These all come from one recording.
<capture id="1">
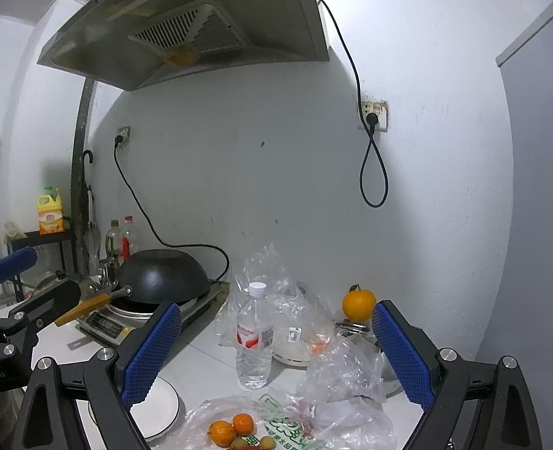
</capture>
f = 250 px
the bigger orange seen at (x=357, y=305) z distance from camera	60.6 cm.
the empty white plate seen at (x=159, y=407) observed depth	32.8 cm.
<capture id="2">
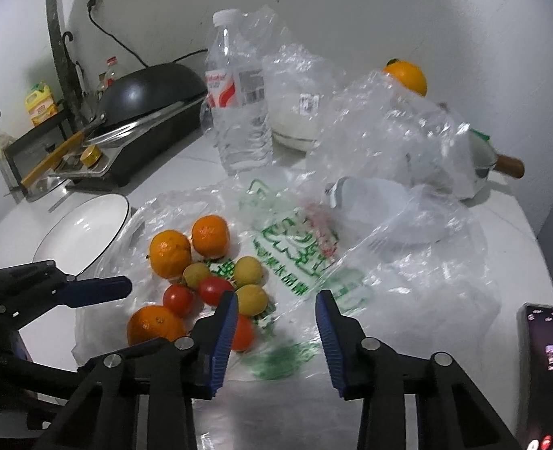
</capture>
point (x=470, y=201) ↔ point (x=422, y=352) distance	24.1 cm.
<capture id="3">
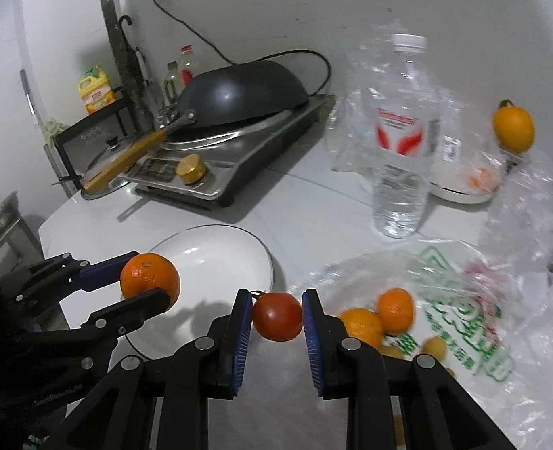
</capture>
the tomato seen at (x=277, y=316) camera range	11.6 cm.
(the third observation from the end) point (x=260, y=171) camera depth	76.6 cm.
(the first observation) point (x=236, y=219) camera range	80.3 cm.
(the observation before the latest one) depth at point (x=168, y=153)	47.1 cm.
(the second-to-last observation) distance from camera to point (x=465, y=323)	10.4 cm.
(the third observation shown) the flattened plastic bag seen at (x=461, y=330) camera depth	17.5 cm.
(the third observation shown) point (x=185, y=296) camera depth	26.0 cm.
